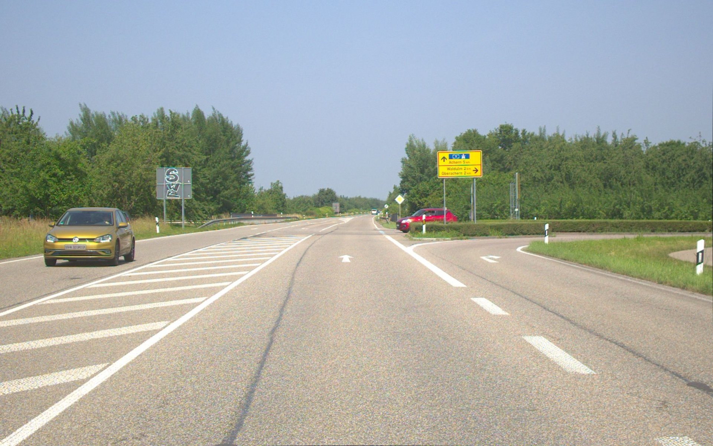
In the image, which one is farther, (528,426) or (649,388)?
(649,388)

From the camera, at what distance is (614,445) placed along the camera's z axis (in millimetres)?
8091

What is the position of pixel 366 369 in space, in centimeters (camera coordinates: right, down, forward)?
(11, 137, 1159)

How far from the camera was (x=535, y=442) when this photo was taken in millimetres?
8243

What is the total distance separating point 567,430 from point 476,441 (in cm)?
73

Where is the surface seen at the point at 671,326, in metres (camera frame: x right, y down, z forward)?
(3.94, 1.34, 15.81)

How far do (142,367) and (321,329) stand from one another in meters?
3.77

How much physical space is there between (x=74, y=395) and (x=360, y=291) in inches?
476

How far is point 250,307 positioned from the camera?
60.0 ft

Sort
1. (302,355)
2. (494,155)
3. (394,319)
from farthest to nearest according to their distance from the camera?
1. (494,155)
2. (394,319)
3. (302,355)

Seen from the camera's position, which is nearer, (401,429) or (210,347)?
(401,429)

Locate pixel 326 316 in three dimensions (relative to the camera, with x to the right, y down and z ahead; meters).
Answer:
(-0.37, 1.29, 16.89)

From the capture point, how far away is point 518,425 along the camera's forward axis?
348 inches

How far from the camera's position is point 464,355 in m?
12.7

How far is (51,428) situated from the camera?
28.0ft

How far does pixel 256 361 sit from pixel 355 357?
1.01 meters

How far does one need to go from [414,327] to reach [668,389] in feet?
17.4

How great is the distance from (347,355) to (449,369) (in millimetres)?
1390

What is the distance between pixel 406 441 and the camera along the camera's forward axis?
8.17 meters

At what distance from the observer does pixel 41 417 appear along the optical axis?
8.99 meters

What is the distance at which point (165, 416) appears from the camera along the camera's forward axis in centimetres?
912

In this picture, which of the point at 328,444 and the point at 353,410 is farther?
the point at 353,410

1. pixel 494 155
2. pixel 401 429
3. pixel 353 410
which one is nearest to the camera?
pixel 401 429
